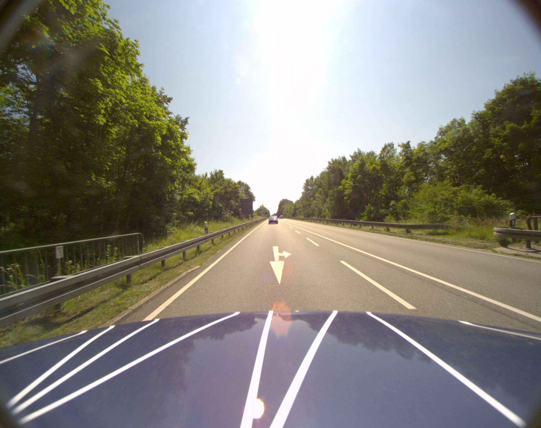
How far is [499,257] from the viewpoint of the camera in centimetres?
651

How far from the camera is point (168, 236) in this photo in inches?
513

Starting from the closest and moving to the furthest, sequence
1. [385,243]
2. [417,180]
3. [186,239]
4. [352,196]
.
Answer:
[385,243] < [186,239] < [417,180] < [352,196]

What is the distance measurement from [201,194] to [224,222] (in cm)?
667

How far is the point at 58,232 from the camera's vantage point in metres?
7.18

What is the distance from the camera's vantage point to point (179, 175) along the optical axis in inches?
566

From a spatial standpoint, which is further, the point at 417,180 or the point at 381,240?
the point at 417,180

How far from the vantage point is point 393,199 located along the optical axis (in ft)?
85.7

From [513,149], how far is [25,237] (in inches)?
1138

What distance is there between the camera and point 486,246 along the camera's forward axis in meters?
7.70

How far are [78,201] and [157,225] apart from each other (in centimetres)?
483

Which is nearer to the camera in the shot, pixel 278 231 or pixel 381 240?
pixel 381 240

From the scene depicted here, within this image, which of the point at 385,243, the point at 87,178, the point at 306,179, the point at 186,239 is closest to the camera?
the point at 87,178

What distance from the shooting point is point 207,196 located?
21013 millimetres

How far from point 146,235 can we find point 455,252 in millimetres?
15302

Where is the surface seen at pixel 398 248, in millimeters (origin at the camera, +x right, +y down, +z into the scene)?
(5805, 1494, 8686)

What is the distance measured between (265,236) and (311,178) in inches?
1898

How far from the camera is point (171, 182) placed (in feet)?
43.1

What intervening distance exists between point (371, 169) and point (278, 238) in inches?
798

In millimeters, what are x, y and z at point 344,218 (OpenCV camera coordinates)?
(11269, 380, 29333)

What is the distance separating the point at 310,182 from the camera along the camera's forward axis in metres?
57.6

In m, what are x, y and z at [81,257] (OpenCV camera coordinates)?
(-4.10, 0.89, 4.11)

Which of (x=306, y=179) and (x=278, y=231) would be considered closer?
(x=278, y=231)
